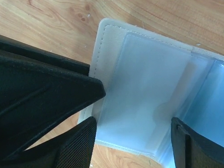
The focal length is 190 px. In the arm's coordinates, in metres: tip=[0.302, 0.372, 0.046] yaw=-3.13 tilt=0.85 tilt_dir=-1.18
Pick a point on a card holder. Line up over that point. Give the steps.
Card holder: pixel (107, 39)
Where the gripper would land: (134, 122)
Offset right in the picture: about -0.002 m
Offset up in the picture: about 0.057 m
Picture right, in the arm's axes = (cos(yaw), sin(yaw)) = (cos(-3.13), sin(-3.13)) = (-1.000, -0.012)
Picture up, in the arm's axes = (-sin(yaw), cos(yaw)) = (0.012, -1.000)
Move = offset right * picture right + offset up * picture up = -0.002 * (-1.000, -0.012) + 0.057 * (0.012, -1.000) = (0.003, -0.057) m
Goal = tip + move = (0.302, 0.372) + (0.003, -0.057) = (0.305, 0.315) m
Distance to move = sqrt(0.003^2 + (-0.057)^2) = 0.057 m
Lined up before the move (within 0.02 m)? 0.057 >= 0.02, so no
